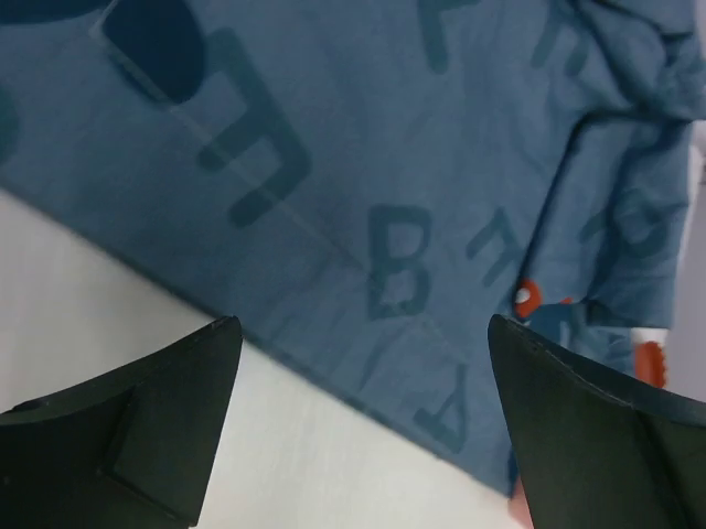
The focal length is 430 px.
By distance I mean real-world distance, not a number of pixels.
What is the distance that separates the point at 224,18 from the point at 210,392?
0.118 meters

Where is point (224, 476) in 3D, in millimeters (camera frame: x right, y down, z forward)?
(-52, 82, 165)

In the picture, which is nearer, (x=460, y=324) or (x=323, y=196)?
(x=323, y=196)

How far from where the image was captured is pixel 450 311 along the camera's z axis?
234 mm

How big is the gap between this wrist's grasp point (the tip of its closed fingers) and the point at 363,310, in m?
0.047

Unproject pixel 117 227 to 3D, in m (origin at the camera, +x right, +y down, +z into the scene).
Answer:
(-0.073, -0.012, 0.129)

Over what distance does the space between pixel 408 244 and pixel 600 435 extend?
0.141 metres

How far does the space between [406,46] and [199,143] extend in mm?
105

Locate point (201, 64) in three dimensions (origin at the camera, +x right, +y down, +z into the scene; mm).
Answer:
(-51, -65, 137)

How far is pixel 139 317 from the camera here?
13.7 cm

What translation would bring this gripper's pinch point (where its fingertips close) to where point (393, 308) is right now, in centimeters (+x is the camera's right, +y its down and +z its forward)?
(1.6, 0.1, 5.8)

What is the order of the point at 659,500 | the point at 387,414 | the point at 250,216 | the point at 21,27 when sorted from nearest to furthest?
the point at 659,500 → the point at 21,27 → the point at 250,216 → the point at 387,414

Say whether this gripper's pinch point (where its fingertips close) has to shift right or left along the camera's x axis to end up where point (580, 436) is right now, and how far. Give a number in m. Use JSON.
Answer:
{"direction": "right", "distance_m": 0.041}

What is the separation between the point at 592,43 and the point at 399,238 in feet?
0.598

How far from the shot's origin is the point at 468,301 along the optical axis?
9.54 inches

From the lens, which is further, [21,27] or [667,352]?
[667,352]

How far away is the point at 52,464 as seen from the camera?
5.9cm

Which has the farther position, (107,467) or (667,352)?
(667,352)

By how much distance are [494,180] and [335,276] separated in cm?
11.7

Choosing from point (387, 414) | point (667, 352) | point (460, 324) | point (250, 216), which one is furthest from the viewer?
point (667, 352)

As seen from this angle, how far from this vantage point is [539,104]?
255 millimetres

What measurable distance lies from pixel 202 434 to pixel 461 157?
0.176 meters

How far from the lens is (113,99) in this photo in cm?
12.4

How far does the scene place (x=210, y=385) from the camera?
116 millimetres

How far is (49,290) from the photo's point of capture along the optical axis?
121mm

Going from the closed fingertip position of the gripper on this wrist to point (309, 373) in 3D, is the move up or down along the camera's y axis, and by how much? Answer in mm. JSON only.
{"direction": "down", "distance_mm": 26}

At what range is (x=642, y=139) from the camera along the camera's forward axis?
0.272 m
